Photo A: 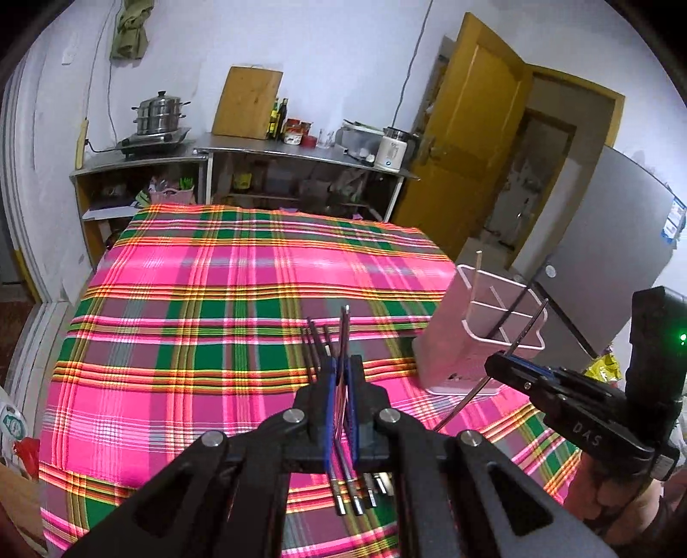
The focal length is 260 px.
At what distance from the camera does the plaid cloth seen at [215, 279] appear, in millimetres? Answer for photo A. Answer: about 364mm
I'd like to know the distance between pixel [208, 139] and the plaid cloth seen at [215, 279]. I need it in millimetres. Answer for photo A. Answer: about 1145mm
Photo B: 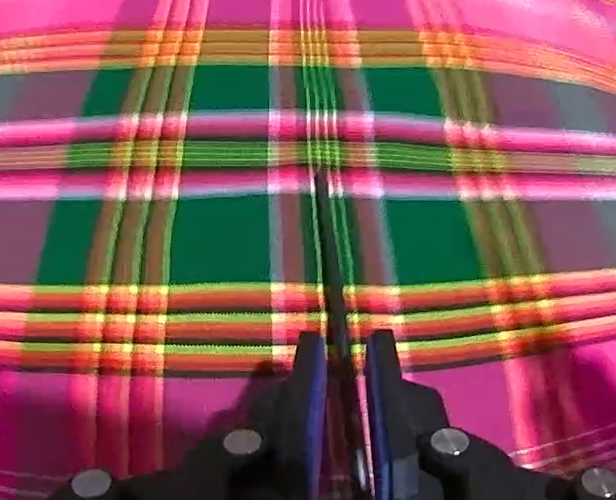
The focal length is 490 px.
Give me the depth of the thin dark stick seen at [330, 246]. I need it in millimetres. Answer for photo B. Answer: about 169mm
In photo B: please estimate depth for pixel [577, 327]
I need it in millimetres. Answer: about 163mm
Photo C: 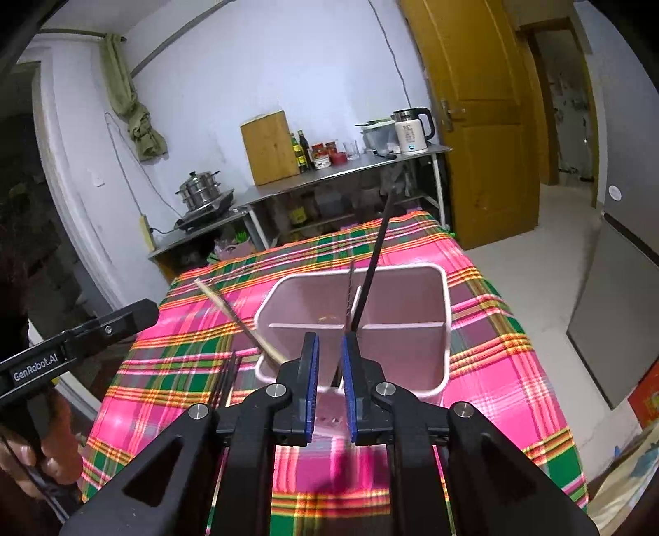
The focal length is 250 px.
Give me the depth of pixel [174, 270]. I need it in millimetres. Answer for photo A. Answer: about 352mm
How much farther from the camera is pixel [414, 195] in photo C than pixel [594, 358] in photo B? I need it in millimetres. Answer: 1338mm
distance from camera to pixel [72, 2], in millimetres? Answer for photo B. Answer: about 229mm
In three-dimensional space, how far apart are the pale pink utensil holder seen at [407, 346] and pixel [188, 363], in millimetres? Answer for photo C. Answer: about 376mm
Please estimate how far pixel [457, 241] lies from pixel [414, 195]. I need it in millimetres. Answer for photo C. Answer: about 402mm
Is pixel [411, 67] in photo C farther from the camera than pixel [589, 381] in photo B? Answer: yes
